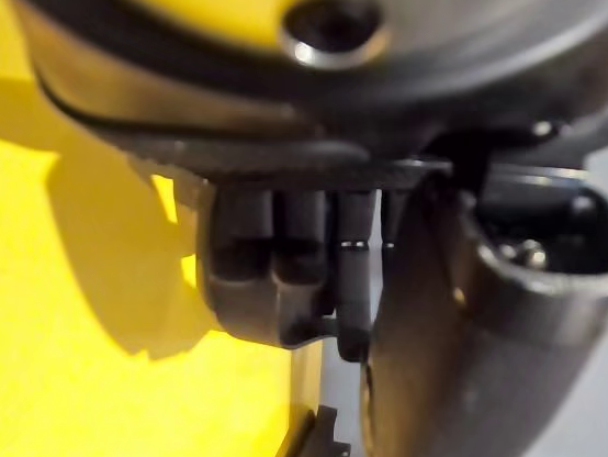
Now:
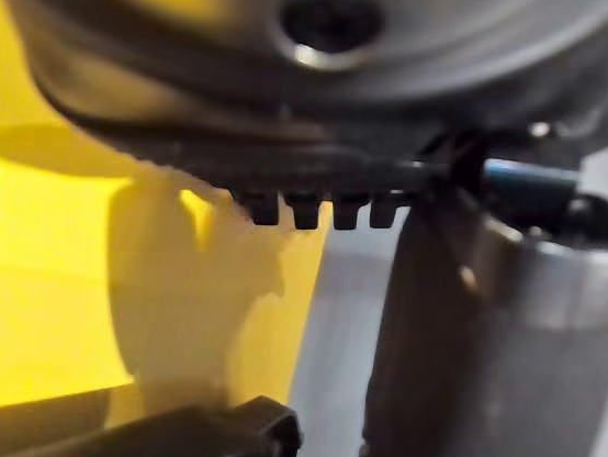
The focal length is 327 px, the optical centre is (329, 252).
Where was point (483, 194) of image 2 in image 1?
on the gripper
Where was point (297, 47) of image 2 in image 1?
moved
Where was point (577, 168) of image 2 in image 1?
on the gripper
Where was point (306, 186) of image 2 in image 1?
on the gripper
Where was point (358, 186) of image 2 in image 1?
on the gripper
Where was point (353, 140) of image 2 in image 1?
on the gripper
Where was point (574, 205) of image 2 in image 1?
on the gripper
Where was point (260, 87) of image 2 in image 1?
on the gripper
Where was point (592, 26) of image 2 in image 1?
on the gripper
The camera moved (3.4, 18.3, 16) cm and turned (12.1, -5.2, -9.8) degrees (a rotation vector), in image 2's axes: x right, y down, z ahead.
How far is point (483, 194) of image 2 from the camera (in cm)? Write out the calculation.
In image 1: it moves with the camera, so can't triangulate
Estimated depth ~ 5.4 cm
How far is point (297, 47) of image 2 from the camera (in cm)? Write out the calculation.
In image 1: it moved, so can't triangulate
Estimated depth ~ 4.3 cm
